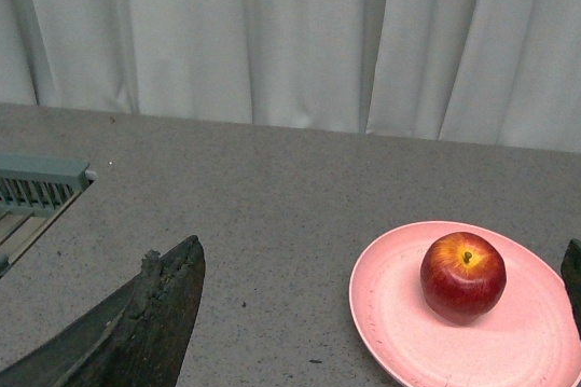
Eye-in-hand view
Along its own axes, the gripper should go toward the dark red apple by 10.2 centimeters right and 20.8 centimeters down.
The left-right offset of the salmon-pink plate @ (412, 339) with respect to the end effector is 5.8 centimeters right.
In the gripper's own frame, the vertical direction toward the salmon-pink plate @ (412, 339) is down.
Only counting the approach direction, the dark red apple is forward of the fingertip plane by 21.4 centimeters.
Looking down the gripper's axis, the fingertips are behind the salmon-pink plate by 19.3 centimeters.
